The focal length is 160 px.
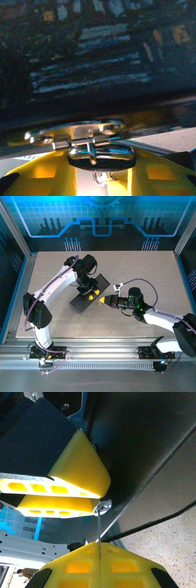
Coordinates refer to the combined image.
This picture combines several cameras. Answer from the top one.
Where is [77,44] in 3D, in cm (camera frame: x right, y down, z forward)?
(-0.7, -1.8, 5.3)

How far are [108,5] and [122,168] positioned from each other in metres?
0.06

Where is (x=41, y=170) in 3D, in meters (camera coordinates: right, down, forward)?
(-0.024, 0.030, 0.067)

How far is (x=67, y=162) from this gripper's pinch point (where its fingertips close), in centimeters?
2.6

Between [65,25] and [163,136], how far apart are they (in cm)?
51.2

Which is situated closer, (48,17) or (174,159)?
(48,17)

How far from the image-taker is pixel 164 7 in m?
0.05

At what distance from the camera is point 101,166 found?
7.0 cm

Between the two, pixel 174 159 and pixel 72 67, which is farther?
pixel 174 159

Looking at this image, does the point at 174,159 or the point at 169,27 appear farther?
the point at 174,159

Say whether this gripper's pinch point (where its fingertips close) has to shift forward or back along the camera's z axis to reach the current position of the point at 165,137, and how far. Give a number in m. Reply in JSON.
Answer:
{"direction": "forward", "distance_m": 0.405}

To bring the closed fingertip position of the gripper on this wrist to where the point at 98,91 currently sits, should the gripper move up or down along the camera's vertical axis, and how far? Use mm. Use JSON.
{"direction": "up", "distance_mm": 36}

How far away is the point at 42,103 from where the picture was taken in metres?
0.06

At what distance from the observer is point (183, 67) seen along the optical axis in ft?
0.17

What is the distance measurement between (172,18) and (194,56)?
0.048ft

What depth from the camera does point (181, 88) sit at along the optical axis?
2.09 inches

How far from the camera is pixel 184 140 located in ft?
1.79

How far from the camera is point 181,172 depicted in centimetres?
6.3

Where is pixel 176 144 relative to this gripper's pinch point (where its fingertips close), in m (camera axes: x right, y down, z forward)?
(0.278, 0.132, 0.467)

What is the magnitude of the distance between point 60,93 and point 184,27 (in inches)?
1.84

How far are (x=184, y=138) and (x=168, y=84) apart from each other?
22.48 inches

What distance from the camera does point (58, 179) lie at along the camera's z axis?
61 mm

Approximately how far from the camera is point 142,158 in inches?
2.92

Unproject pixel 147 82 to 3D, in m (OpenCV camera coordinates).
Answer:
(0.017, -0.005, 0.053)
